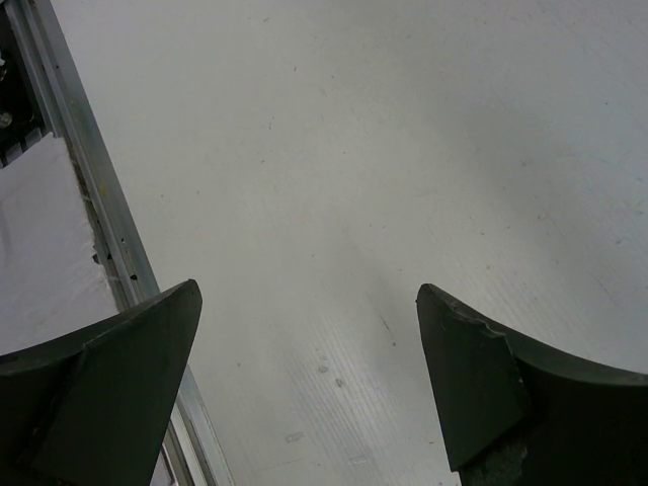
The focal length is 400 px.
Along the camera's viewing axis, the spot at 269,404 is 0.295 m out.
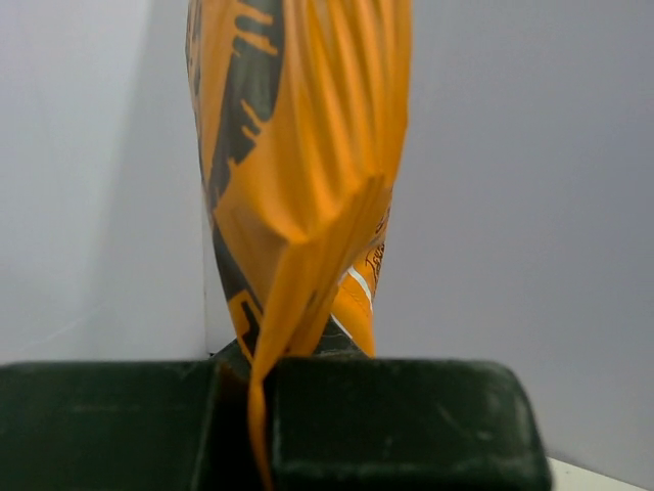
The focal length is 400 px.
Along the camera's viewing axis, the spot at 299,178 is 0.069 m out.
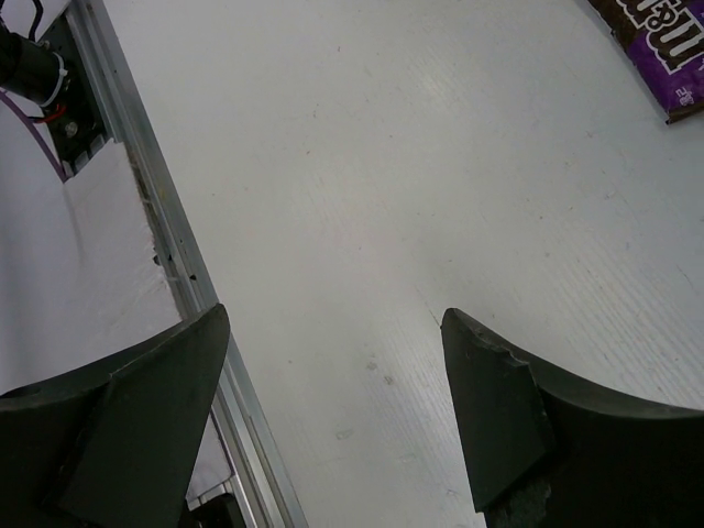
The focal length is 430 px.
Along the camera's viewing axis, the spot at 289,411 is 0.328 m out.
